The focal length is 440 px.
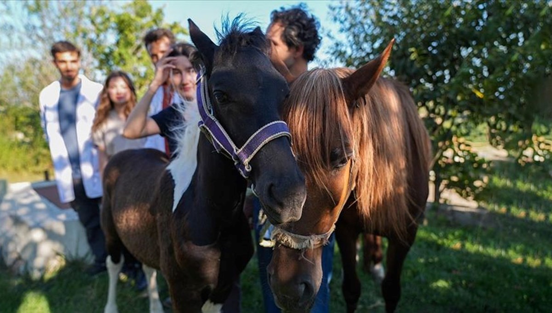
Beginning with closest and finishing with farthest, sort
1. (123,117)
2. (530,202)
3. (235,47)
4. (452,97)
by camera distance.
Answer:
(235,47)
(123,117)
(452,97)
(530,202)

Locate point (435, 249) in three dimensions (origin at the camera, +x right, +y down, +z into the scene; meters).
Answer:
(1.94, 1.13, 5.32)

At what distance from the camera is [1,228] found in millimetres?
5160

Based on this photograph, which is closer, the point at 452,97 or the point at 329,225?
the point at 329,225

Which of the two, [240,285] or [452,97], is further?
[452,97]

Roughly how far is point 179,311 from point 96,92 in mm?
3206

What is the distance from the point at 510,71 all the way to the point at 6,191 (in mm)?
6693

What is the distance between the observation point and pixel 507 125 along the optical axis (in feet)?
16.9

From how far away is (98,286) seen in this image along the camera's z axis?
13.8ft

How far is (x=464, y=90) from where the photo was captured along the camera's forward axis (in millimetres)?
4957

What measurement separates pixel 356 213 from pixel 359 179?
1.89 feet

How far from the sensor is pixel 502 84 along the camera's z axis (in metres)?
4.65

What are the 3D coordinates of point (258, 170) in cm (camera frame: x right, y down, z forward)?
(-7, 5, 165)

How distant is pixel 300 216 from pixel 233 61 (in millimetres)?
688

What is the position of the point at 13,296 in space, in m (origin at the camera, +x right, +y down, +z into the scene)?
(-2.41, 1.29, 4.03)

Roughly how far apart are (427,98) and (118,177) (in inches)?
158

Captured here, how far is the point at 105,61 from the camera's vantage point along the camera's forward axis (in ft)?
27.8

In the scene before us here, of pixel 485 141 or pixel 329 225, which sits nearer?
pixel 329 225

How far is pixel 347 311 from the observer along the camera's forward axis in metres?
3.37

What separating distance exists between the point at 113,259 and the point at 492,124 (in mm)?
4621

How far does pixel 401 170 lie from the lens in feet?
9.03

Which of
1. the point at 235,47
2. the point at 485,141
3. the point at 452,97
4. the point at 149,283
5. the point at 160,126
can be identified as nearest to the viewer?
the point at 235,47

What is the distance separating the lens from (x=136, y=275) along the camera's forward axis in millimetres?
4492
